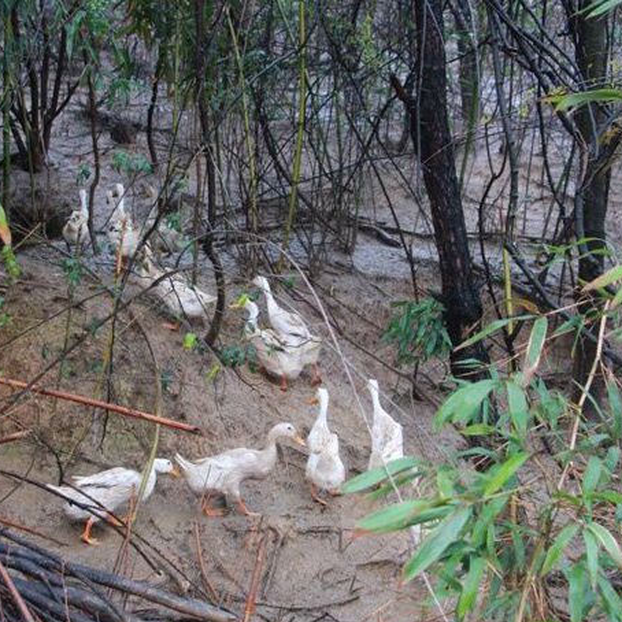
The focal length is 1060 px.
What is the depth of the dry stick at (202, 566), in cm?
425.2
